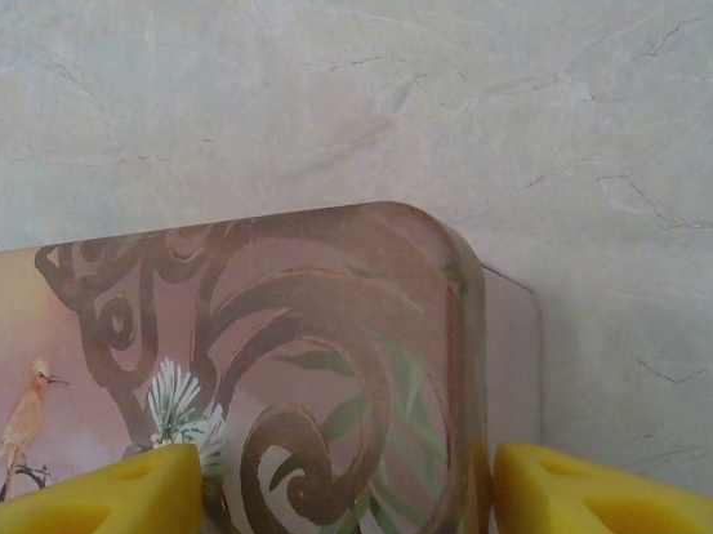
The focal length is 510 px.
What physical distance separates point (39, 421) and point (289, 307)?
0.076 meters

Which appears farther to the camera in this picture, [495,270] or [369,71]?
[369,71]

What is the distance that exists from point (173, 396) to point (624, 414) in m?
0.113

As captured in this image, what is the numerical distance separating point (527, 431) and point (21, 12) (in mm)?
391

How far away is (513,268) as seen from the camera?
0.153 meters

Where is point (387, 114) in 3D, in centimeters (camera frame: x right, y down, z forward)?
(1.1, -5.4, 18.1)

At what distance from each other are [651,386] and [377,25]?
0.149m

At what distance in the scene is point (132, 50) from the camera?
0.853 feet

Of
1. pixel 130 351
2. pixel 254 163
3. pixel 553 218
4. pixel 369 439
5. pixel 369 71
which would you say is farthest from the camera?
pixel 254 163

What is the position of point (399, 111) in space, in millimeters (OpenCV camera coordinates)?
(15, -54, 179)

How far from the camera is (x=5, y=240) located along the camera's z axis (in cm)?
29.9

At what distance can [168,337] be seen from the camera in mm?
104

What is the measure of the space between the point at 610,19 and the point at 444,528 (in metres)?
0.146

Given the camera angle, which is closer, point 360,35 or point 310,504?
point 310,504

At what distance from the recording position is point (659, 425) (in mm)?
130

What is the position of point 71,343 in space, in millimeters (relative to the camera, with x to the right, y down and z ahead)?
(-68, 18, 118)

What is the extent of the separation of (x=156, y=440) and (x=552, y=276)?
0.368 ft

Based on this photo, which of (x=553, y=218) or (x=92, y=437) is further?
(x=553, y=218)

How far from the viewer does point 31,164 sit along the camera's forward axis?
0.295 m

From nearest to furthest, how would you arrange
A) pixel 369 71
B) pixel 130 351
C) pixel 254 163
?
pixel 130 351 < pixel 369 71 < pixel 254 163

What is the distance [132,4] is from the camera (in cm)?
26.5

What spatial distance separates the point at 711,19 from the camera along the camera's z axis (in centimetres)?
13.7

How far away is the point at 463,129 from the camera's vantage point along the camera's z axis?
166mm
